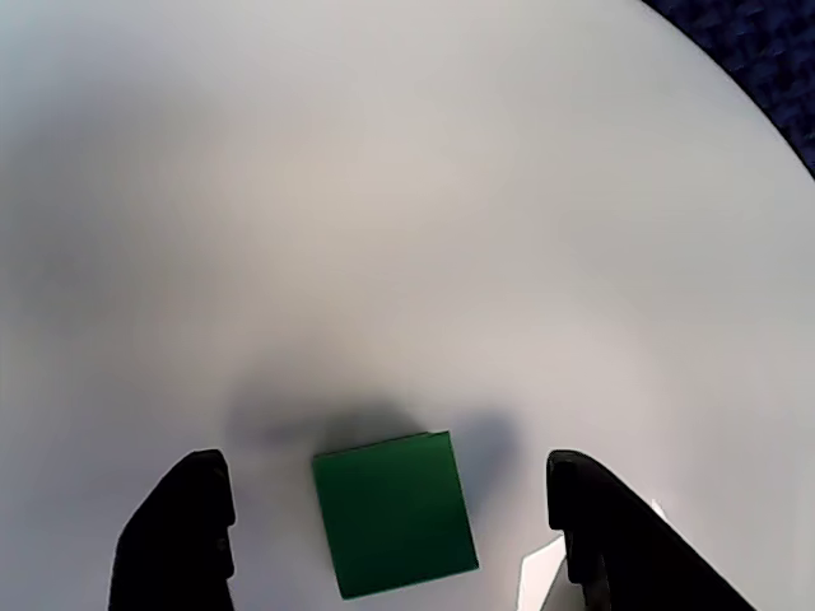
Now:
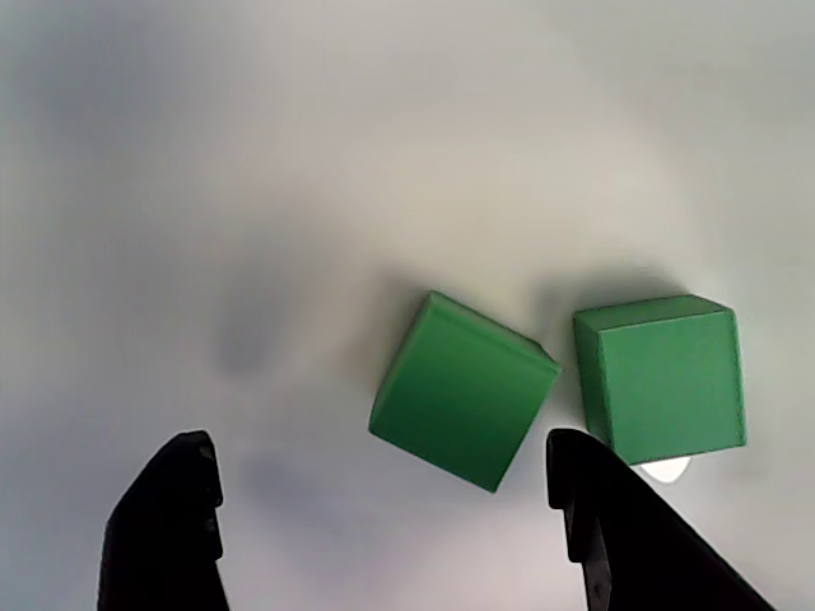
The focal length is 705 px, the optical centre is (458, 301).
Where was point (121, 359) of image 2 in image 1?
[124, 501]
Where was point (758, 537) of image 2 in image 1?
out of view
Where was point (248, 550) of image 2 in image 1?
out of view
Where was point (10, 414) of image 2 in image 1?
out of view
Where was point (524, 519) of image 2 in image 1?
out of view
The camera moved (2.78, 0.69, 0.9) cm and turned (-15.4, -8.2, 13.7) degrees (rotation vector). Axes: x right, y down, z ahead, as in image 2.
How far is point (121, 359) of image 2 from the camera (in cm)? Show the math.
Same point in image 1: (124, 501)
Lens distortion: too large to triangulate
Depth by eye ≈ 13.0 cm
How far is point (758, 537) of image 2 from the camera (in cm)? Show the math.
Same point in image 1: out of view, so can't triangulate
Depth by eye ≈ 14.4 cm
